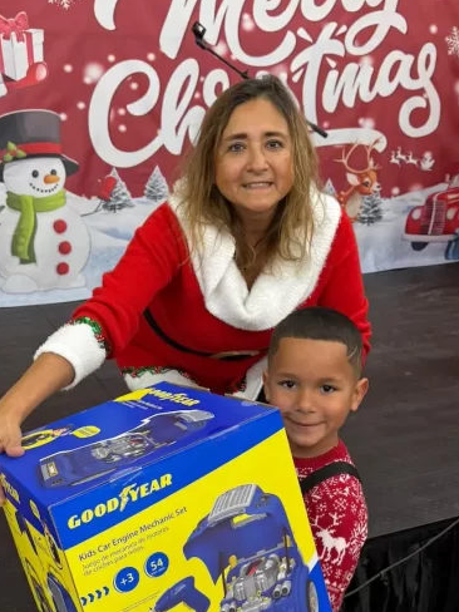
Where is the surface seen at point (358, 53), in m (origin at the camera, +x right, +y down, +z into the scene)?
(0.57, -1.12, 3.37)

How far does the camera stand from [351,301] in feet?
4.63

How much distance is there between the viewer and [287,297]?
1332 millimetres

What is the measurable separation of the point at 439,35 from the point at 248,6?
0.99 meters

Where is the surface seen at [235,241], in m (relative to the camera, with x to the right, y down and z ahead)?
(0.01, -0.12, 1.34)

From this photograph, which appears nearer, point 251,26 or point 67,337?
point 67,337

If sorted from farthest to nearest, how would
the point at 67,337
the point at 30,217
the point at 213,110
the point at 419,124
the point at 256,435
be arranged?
the point at 419,124
the point at 30,217
the point at 213,110
the point at 67,337
the point at 256,435

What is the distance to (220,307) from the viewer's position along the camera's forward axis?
4.40ft

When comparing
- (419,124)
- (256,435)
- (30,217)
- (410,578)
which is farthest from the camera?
(419,124)

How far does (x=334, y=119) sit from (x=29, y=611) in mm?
2700

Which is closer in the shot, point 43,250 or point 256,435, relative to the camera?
point 256,435

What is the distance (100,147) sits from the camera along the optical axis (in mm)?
3007

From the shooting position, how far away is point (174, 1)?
2.97 metres

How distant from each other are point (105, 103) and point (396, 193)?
1.51 meters

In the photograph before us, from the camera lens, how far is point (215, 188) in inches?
52.0

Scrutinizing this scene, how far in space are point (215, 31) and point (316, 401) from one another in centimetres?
245

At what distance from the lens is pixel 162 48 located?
300 centimetres

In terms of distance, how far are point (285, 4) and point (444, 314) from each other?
1460 mm

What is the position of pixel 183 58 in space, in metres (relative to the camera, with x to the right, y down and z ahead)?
(-0.19, -1.00, 3.05)

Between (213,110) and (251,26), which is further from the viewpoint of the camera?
(251,26)

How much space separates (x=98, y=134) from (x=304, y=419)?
2275 mm

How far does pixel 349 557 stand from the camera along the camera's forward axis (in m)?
0.93

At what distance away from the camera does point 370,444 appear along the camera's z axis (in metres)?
1.97
